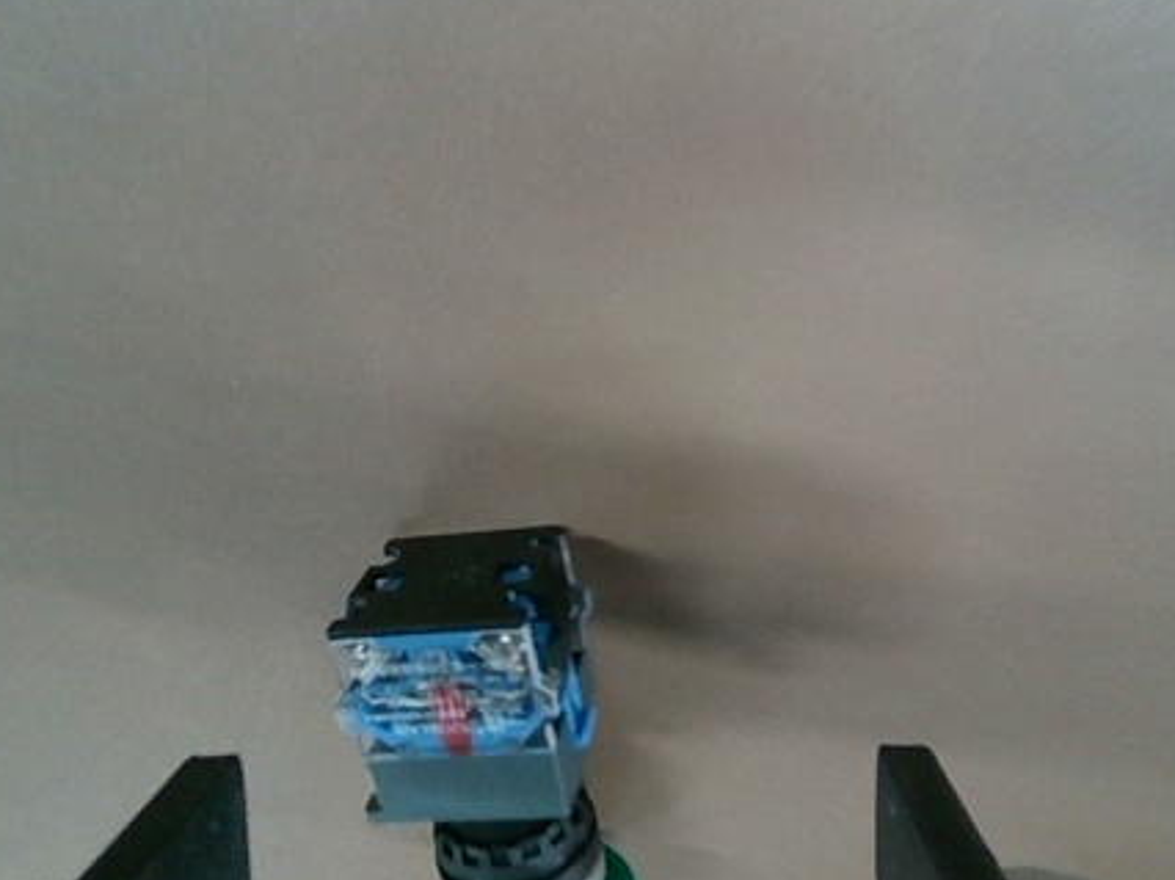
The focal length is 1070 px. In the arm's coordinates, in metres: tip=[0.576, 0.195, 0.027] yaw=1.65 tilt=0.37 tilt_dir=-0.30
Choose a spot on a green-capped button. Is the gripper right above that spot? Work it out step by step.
Green-capped button: at (475, 760)
Where the gripper would land: (580, 722)
Error right in the picture ≈ -0.016 m
Error up in the picture ≈ -0.004 m
Picture right, in the arm's axes = (cos(yaw), sin(yaw)) = (cos(1.65), sin(1.65)) = (-0.079, 0.997)
Picture up, in the arm's axes = (-sin(yaw), cos(yaw)) = (-0.997, -0.079)
Move = error right × picture right + error up × picture up = -0.016 × (-0.079, 0.997) + (-0.004) × (-0.997, -0.079) = (0.005, -0.016) m
Goal = tip + move = (0.576, 0.195) + (0.005, -0.016) = (0.581, 0.179) m
Length of the move = √(0.005² + (-0.016)²) = 0.017 m
Lined up (within 0.02 m)? 0.017 < 0.02, so yes
